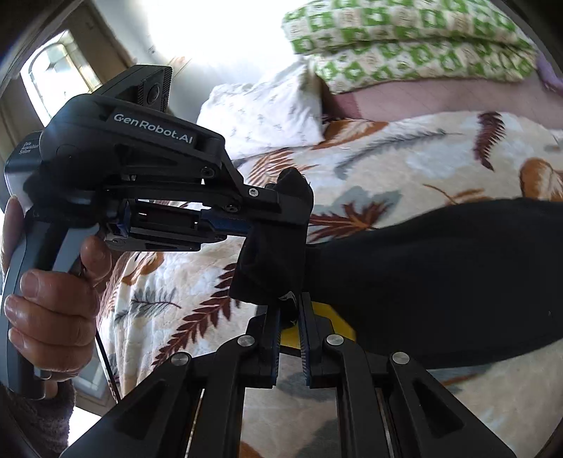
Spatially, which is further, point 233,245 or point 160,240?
point 233,245

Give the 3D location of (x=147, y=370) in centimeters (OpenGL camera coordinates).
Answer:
(-18.5, -16.9, -20.4)

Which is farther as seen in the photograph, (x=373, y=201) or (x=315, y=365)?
(x=373, y=201)

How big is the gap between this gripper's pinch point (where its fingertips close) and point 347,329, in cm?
6.1

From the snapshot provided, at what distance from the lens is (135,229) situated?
112 mm

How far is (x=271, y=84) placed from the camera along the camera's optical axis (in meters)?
0.42

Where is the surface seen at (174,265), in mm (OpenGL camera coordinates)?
(-199, -40, -343)

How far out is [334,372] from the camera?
67 mm

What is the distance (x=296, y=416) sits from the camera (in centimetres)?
12.8

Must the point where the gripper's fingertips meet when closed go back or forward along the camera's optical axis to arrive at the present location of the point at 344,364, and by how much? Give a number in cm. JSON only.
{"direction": "back", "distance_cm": 6.4}

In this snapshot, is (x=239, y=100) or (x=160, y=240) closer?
(x=160, y=240)

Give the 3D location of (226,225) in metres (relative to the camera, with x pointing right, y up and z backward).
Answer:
(-0.039, 0.011, -0.133)

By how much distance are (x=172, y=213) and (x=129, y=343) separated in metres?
0.26

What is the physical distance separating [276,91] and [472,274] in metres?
0.48

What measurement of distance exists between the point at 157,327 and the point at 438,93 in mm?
645

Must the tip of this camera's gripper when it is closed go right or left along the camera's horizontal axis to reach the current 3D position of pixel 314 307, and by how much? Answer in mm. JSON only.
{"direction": "right", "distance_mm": 22}

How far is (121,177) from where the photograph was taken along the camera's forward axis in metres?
0.08

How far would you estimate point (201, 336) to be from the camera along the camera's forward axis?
217 millimetres

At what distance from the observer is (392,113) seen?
0.36 metres

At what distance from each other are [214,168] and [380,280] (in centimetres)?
14.9

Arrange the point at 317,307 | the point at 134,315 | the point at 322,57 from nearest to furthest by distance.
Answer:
the point at 317,307
the point at 134,315
the point at 322,57

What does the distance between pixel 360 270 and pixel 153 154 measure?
0.17 m

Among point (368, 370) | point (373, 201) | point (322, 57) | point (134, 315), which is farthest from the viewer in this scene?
point (322, 57)

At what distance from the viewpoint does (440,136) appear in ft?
0.87

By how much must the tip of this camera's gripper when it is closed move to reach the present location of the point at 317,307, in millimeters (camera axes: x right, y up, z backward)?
(25, -19, -50)

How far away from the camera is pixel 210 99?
54.5 centimetres

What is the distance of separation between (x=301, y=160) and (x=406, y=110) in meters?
0.26
